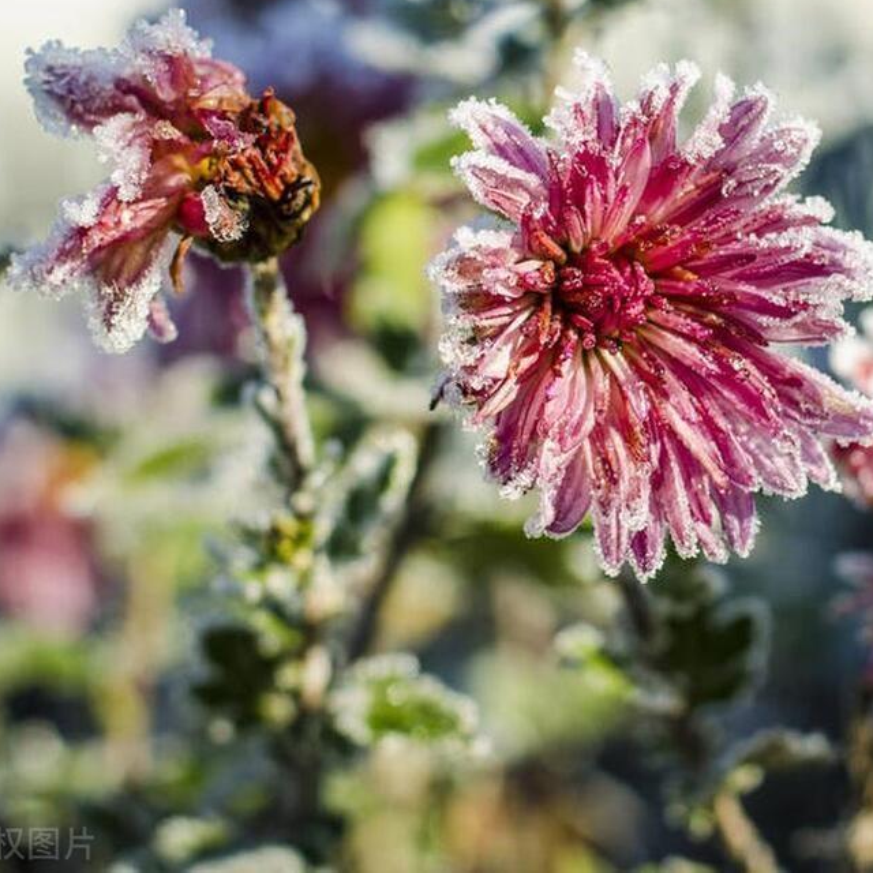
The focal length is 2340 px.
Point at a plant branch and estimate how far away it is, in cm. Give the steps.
Pixel: (284, 374)
Opposite edges: (263, 259), (303, 512)
Apparent size = √((303 - 263)² + (512 - 259)²) = 256 px
True size ≈ 2.7 cm
Depth = focal length × true size / apparent size = 2340 × 2.7 / 256 = 24.7 cm
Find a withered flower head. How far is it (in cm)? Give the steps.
Pixel: (161, 175)
Opposite edges: (112, 348), (201, 41)
Apparent size = √((201 - 112)² + (348 - 41)²) = 320 px
True size ≈ 3.1 cm
Depth = focal length × true size / apparent size = 2340 × 3.1 / 320 = 22.7 cm
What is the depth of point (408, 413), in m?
0.334
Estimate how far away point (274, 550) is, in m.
0.258
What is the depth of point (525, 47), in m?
0.302
